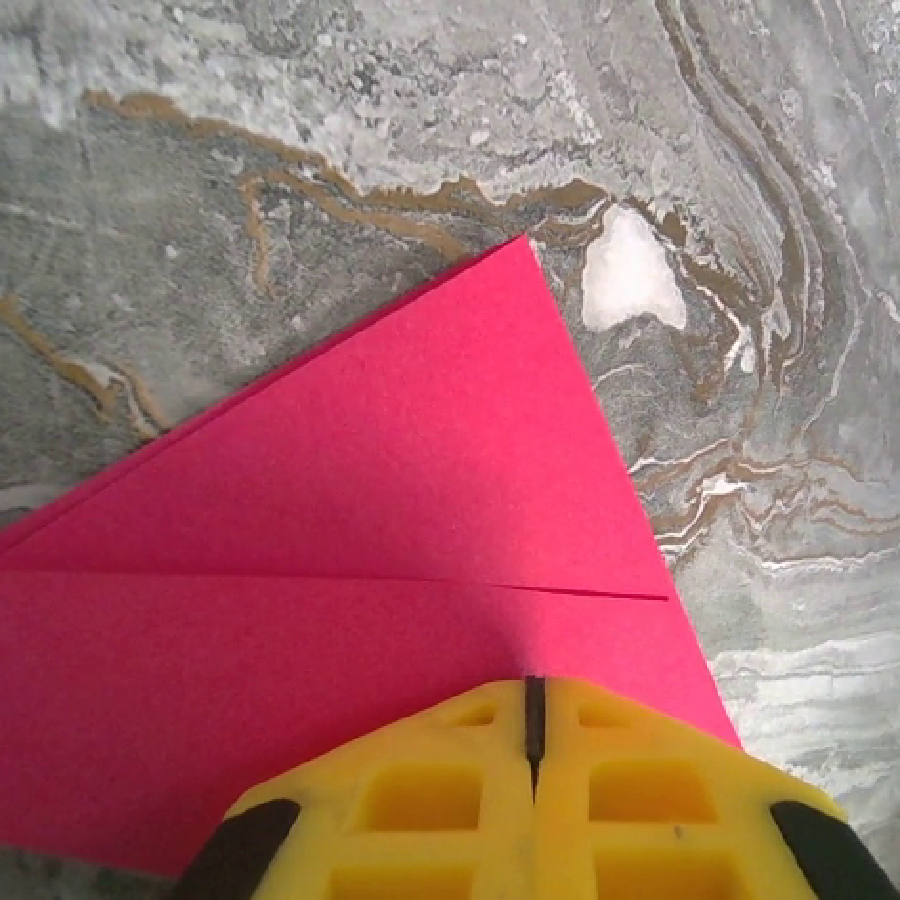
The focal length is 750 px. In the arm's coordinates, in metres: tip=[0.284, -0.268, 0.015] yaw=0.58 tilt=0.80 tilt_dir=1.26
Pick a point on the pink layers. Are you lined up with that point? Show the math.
Pink layers: at (381, 480)
Where the gripper would land if lowered vertically: (513, 716)
Offset right in the picture ~ -0.024 m
Offset up in the picture ~ 0.031 m
Picture right, in the arm's axes = (cos(yaw), sin(yaw)) = (cos(0.58), sin(0.58)) = (0.836, 0.548)
Picture up, in the arm's axes = (-sin(yaw), cos(yaw)) = (-0.548, 0.836)
Move = offset right * picture right + offset up * picture up = -0.024 * (0.836, 0.548) + 0.031 * (-0.548, 0.836) = (-0.037, 0.013) m
Target = tip + move = (0.284, -0.268) + (-0.037, 0.013) = (0.247, -0.255) m
Length of the move = sqrt((-0.037)**2 + 0.013**2) = 0.039 m
Lined up (within 0.02 m)? 0.039 >= 0.02, so no
